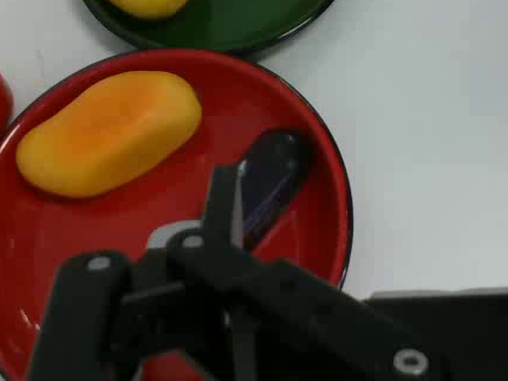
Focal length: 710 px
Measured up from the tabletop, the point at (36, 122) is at 37 mm.
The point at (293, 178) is 41 mm above the tabletop.
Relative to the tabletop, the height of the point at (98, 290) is 339 mm.
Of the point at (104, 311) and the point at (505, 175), the point at (505, 175) is lower.
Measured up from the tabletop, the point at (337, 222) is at 40 mm.
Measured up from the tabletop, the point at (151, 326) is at 326 mm.
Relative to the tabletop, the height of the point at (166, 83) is 50 mm.
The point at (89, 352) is 351 mm above the tabletop.
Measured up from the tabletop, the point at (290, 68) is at 0 mm.
